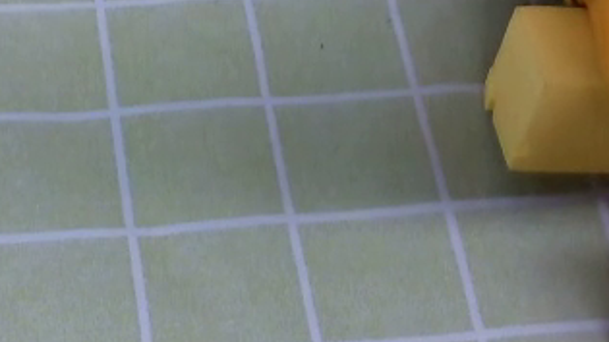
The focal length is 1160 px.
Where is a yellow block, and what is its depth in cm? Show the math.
Position in the image: (557, 91)
Edges: (520, 6), (570, 173)
Span in the image = sqrt((570 - 520)^2 + (173 - 6)^2) = 174 px
True span: about 5.2 cm
Depth = focal length * true span / span in the image = 1160 * 5.2 / 174 = 34.7 cm
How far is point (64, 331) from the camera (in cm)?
33.0
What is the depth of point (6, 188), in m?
0.349
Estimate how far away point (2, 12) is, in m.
0.378
